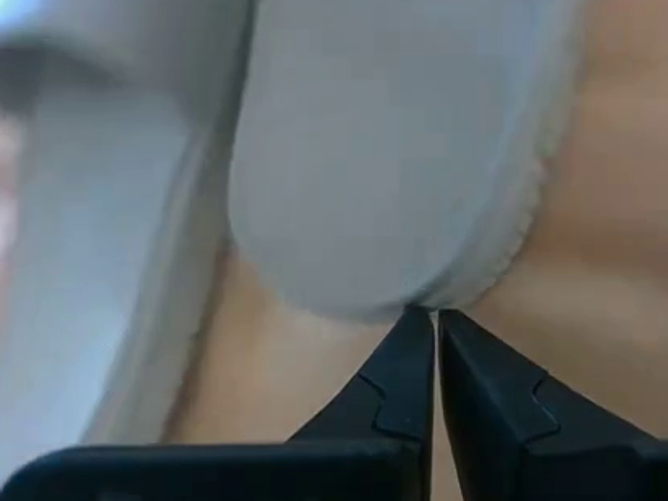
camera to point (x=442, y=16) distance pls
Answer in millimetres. Roughly 113 mm.
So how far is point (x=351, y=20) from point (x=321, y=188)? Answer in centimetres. Estimated: 4.1 cm.
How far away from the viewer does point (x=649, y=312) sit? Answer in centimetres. That's 9.8 cm.
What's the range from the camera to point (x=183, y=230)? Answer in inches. That's 5.8 in.
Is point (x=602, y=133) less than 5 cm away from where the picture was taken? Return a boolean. false
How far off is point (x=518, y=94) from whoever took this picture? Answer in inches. Its depth is about 4.1 in.
